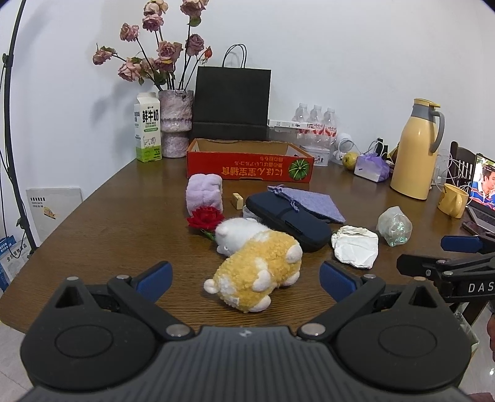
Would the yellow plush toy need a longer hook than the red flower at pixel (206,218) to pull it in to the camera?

no

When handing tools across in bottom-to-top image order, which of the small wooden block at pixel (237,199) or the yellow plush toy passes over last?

the small wooden block

